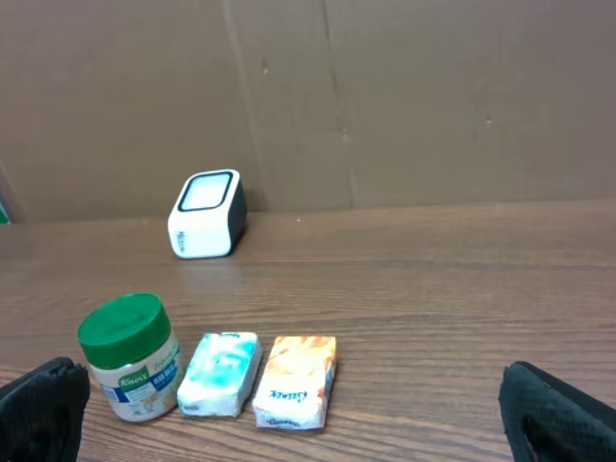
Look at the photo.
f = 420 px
Prompt: would 40 centimeters of forward travel leave the gripper short of the white-and-teal tissue pack at (215,390)
(Y/N)
Response: N

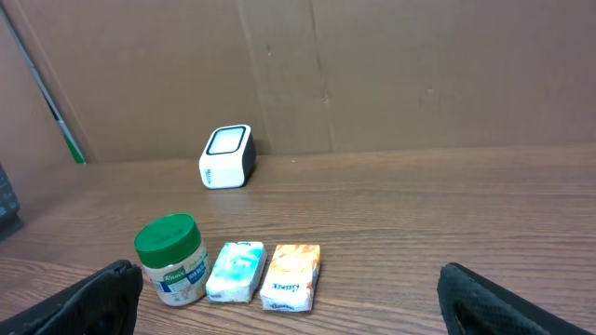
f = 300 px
Prompt: would 13 centimeters of forward travel leave the gripper short of the jar at (170,247)
(Y/N)
Response: Y

